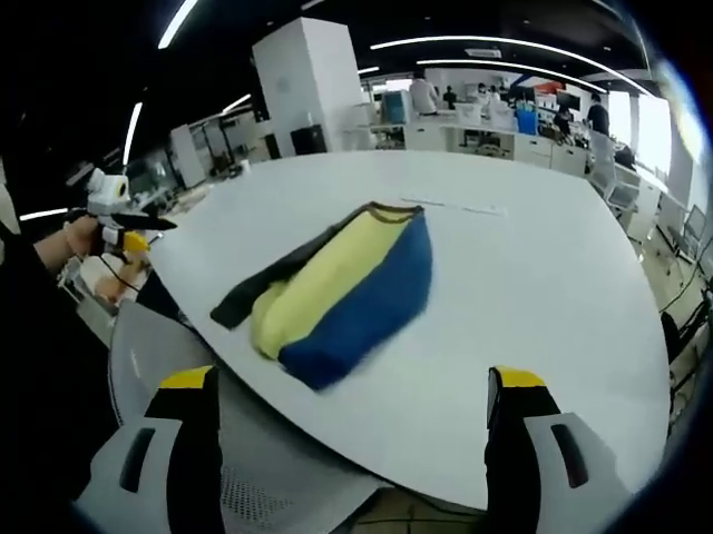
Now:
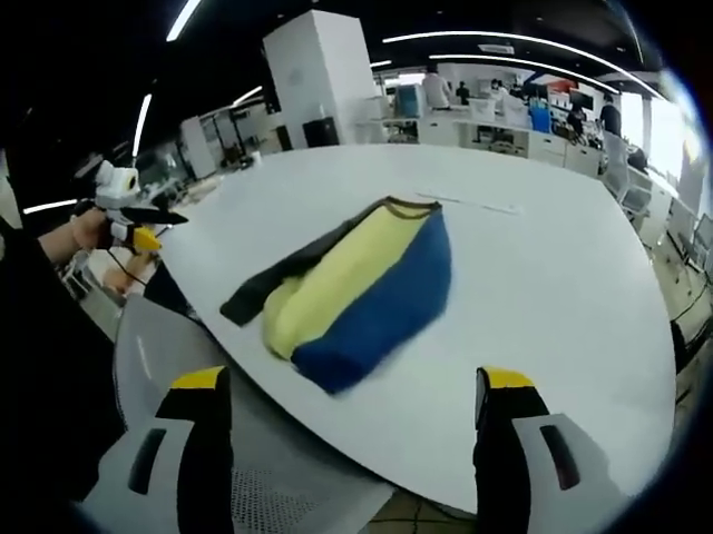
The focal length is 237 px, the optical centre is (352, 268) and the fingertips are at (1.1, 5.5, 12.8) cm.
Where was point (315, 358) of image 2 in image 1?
[300, 357]
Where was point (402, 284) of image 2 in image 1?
[385, 285]
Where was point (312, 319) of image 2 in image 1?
[297, 320]
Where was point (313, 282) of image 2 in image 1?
[297, 285]
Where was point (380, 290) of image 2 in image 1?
[363, 291]
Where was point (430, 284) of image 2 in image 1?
[411, 284]
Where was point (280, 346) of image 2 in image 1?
[267, 347]
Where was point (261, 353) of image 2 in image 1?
[249, 354]
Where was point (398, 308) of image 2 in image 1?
[380, 308]
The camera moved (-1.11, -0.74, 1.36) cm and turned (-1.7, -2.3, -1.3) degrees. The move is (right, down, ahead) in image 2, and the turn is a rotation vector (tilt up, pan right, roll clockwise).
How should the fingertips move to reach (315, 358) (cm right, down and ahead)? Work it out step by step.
In image 1: (300, 357)
Lens distortion: too large to triangulate
Estimated depth ≈ 26.7 cm
Right of the camera ≈ -4.4 cm
Down from the camera ≈ 10.8 cm
Offset = (right, down, depth) - fingertips = (-4.4, 10.8, 26.7) - (1.1, 5.5, 12.8) = (-5.5, 5.3, 13.9) cm
Is that point where the fingertips would close? no
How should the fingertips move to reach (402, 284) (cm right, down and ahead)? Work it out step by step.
In image 1: (385, 285)
Lens distortion: small
With the camera's turn undone = (385, 285) rotated by (1.7, 2.3, 1.3) degrees = (394, 279)
Parallax in x = 394 - 402 = -8 px, too small to triangulate
Estimated depth ≈ 34.0 cm
Right of the camera ≈ 7.4 cm
Down from the camera ≈ 2.3 cm
Offset = (right, down, depth) - fingertips = (7.4, 2.3, 34.0) - (1.1, 5.5, 12.8) = (6.3, -3.2, 21.2) cm
Is that point where the fingertips would close? no
